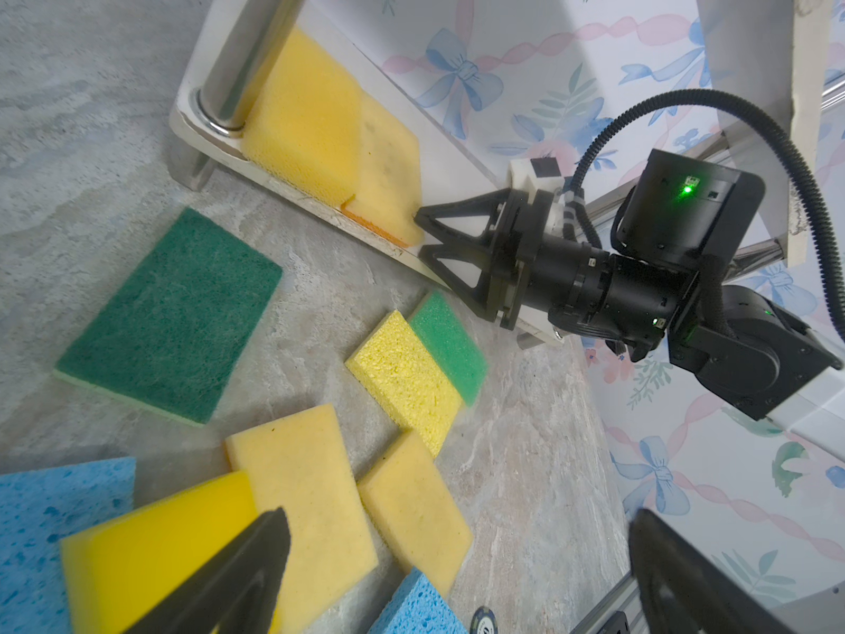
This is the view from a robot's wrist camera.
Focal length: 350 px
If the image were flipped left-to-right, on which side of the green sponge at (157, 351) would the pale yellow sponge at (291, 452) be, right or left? left
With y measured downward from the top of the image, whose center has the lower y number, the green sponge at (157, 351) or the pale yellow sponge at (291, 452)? the green sponge
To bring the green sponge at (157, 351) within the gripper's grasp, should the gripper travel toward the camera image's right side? no
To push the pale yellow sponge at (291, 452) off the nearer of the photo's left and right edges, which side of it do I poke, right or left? right
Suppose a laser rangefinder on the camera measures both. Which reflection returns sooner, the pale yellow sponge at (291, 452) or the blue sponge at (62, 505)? the blue sponge
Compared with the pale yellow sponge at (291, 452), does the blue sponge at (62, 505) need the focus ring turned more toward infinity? no
